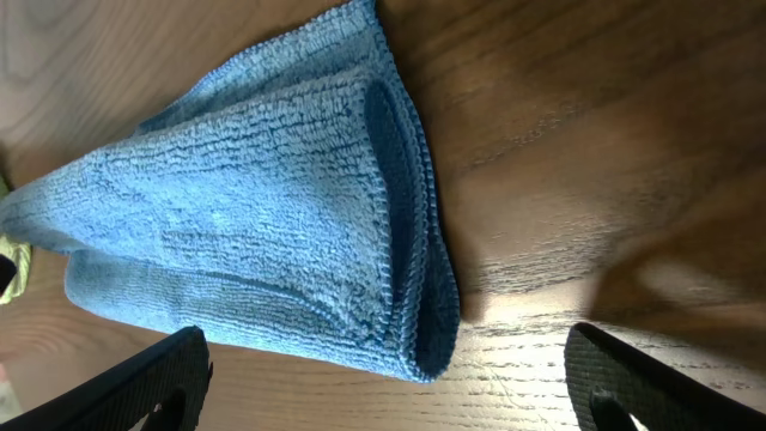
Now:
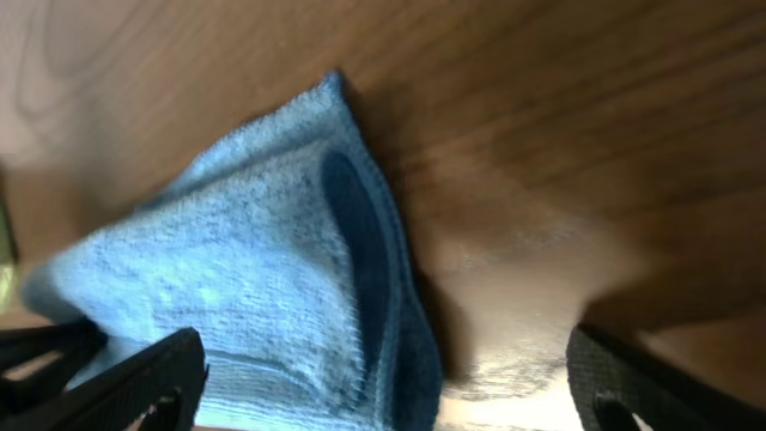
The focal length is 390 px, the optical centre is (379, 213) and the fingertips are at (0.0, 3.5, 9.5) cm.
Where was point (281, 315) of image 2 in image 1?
[301, 245]
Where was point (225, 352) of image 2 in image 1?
[238, 276]
